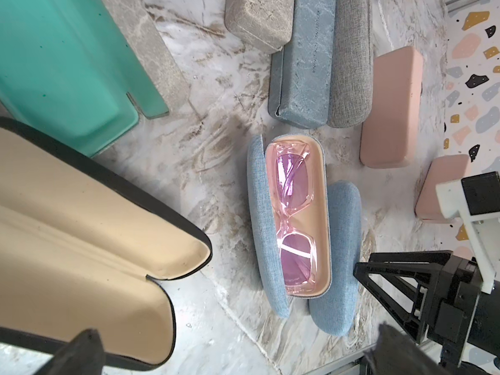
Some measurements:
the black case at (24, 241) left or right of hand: left
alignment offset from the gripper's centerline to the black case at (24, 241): 12.9 centimeters left, 2.1 centimeters down
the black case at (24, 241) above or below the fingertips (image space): above
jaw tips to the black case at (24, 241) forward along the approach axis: 7.7 centimeters
